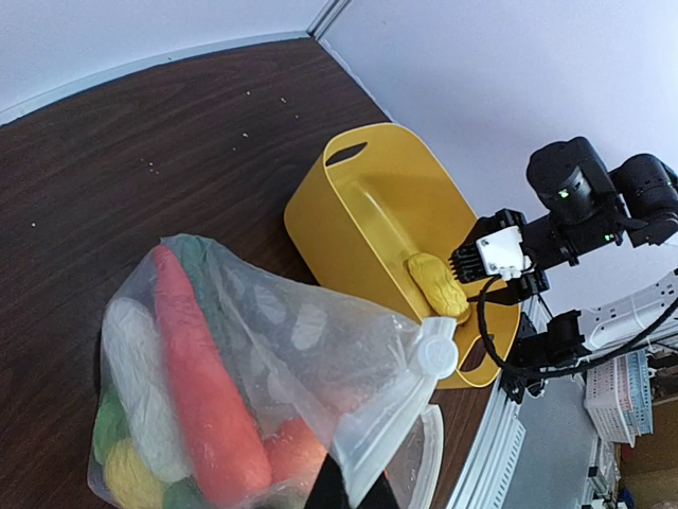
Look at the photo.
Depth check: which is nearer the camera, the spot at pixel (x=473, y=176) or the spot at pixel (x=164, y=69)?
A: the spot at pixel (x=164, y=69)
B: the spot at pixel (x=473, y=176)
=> A
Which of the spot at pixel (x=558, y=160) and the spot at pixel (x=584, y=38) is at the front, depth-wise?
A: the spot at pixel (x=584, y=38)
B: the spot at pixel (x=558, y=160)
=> B
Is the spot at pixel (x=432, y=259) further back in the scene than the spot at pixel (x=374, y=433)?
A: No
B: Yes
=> B
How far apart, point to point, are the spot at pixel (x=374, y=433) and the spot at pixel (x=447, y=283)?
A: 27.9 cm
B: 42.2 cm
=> B
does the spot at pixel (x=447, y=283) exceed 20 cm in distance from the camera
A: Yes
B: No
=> A
